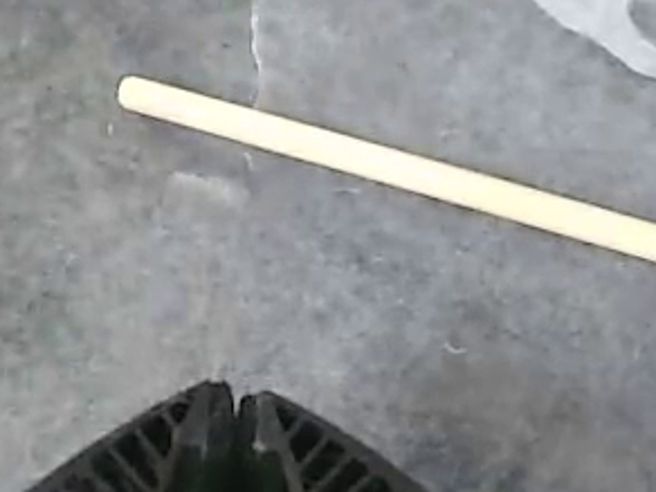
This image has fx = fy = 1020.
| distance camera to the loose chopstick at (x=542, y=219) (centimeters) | 16.3 |
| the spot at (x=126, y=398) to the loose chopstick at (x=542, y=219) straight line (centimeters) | 7.3 |
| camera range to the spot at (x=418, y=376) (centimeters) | 16.1 |
